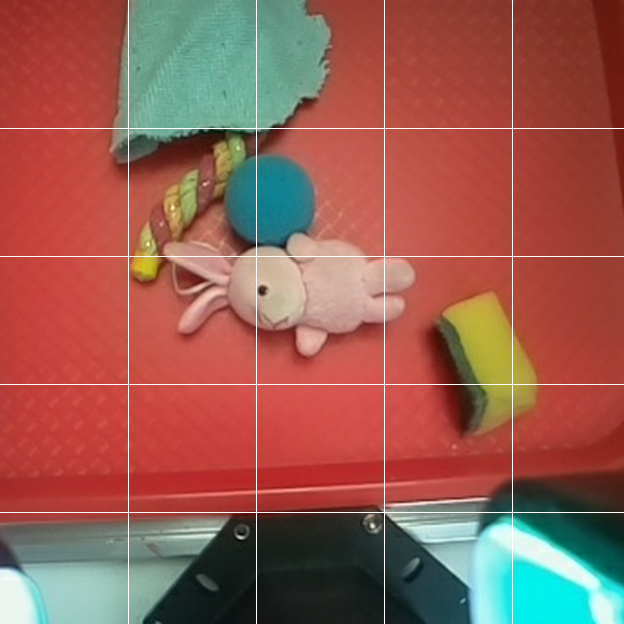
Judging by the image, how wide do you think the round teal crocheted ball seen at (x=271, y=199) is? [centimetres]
4.2 centimeters.

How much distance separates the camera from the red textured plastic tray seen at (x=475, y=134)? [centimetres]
29.9 centimeters.

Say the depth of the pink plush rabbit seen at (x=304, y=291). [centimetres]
27.7 centimeters.

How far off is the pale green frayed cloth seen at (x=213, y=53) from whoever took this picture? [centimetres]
27.4 centimeters.

